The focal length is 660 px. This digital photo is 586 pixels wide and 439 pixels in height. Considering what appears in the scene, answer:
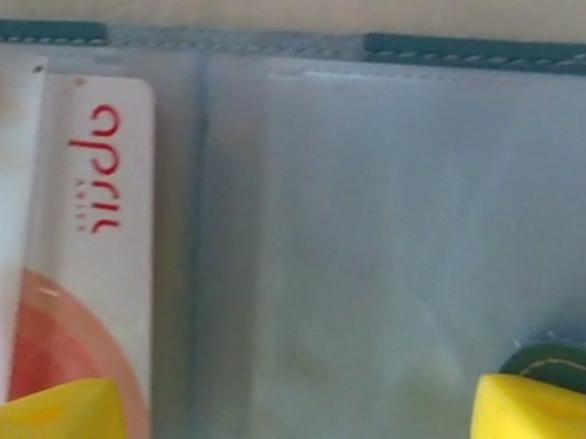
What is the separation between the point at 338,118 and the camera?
0.330ft

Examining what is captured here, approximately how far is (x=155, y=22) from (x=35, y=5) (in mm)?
23

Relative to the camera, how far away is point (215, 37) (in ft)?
0.337

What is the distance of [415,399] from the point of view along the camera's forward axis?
0.108 meters

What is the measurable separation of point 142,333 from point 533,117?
0.069m

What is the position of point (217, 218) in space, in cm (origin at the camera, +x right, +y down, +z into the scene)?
(-1.3, 0.0, 11.0)

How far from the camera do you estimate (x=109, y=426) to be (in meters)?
0.090

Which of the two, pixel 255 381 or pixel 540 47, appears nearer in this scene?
pixel 540 47

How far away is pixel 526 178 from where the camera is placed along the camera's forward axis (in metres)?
0.095

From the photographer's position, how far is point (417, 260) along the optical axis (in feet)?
0.336

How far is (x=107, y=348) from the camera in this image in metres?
0.108

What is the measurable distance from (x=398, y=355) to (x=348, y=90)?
0.043m

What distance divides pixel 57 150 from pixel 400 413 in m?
0.069

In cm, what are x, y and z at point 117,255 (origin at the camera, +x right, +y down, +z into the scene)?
(-2.8, 0.6, 10.4)

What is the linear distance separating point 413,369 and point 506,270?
22 millimetres

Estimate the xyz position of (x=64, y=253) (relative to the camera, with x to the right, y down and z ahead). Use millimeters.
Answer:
(-37, 5, 106)

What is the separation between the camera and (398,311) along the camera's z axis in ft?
0.345

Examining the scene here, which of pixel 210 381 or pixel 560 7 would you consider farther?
pixel 210 381

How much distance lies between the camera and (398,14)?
95 mm
